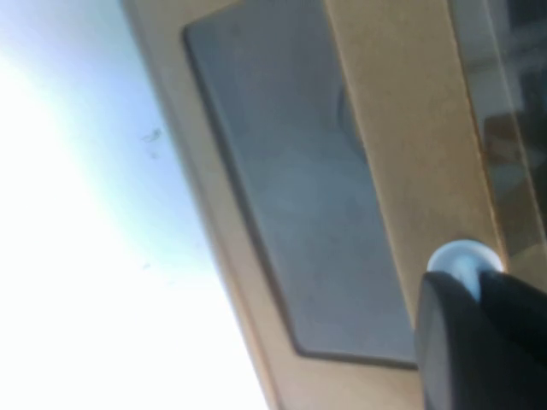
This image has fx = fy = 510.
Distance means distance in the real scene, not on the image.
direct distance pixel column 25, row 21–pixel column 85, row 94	39 millimeters
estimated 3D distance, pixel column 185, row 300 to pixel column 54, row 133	109 millimeters
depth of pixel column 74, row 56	247 millimeters
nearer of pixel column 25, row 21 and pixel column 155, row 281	pixel column 25, row 21
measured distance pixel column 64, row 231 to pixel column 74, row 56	84 millimeters
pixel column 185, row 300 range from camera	281 millimeters
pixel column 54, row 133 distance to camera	234 millimeters
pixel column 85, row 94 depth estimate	249 millimeters
